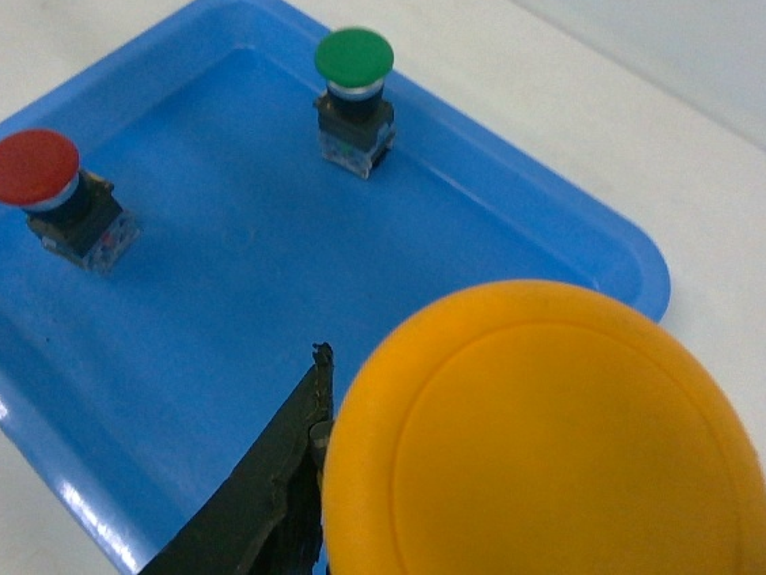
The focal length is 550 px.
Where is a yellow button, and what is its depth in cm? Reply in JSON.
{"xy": [530, 431], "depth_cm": 6.2}
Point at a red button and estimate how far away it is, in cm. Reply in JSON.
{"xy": [26, 170], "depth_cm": 22.4}
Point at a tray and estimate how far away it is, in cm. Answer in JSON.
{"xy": [137, 378], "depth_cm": 25.4}
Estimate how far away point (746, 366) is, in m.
0.265
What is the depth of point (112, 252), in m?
0.276
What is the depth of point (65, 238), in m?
0.248
